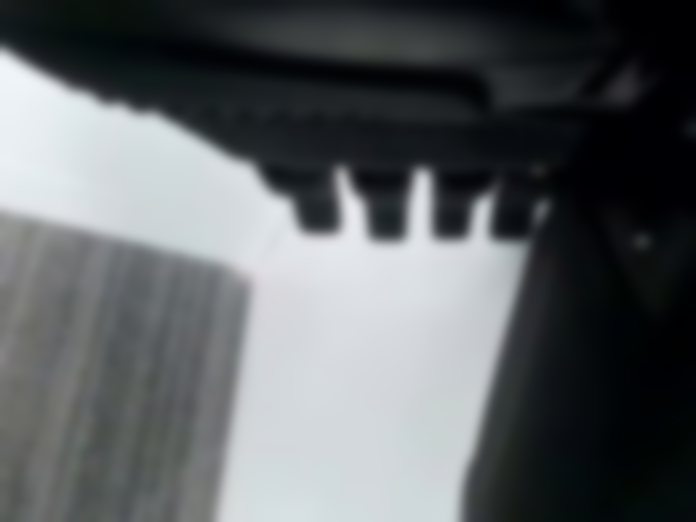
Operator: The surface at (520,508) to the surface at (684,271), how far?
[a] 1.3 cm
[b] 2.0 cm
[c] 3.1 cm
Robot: [c]
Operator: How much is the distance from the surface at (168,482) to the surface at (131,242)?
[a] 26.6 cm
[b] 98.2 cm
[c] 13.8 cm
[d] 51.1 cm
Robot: [a]
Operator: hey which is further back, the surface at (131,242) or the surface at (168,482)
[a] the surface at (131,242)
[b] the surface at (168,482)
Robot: [a]
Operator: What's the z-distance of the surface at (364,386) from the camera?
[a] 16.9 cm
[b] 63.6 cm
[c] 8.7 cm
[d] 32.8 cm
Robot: [d]
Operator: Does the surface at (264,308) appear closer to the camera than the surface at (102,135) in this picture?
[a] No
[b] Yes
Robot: [a]
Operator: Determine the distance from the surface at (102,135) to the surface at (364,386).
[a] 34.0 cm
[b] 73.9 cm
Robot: [a]
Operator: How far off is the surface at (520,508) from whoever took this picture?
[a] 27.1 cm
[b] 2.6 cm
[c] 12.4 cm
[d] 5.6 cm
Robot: [d]
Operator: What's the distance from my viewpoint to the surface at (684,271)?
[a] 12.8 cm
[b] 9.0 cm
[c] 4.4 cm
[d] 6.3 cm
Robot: [c]
